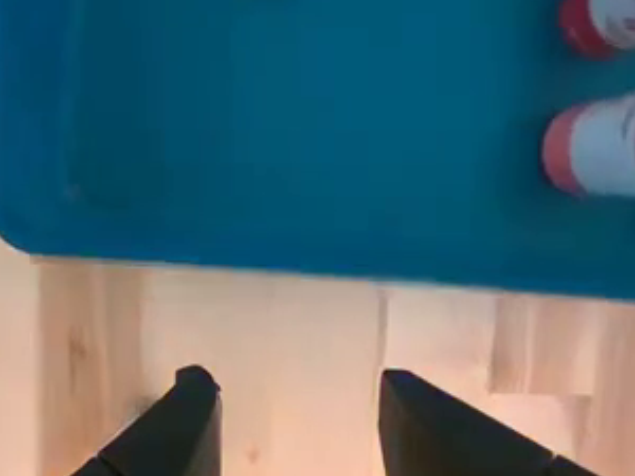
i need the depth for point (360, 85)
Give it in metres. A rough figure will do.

0.27 m

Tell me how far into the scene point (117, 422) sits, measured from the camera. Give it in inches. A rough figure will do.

10 in

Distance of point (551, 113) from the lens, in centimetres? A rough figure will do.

28 cm

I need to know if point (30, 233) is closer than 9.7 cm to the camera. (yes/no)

no

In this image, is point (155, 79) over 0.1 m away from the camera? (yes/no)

yes

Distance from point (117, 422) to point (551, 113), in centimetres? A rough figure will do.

21 cm

